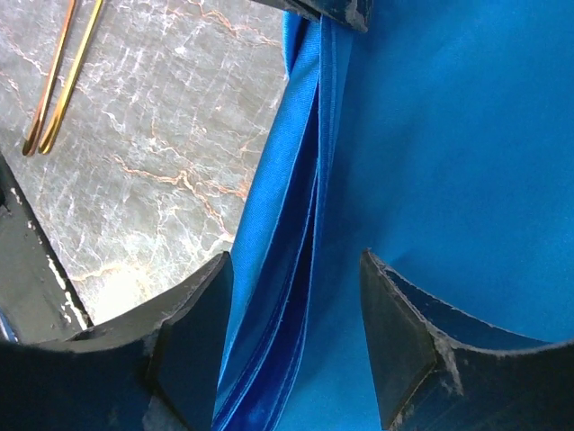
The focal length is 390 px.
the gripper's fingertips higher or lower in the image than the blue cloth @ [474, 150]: Lower.
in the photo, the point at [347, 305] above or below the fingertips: Below.
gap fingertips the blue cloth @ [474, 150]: 87 mm.
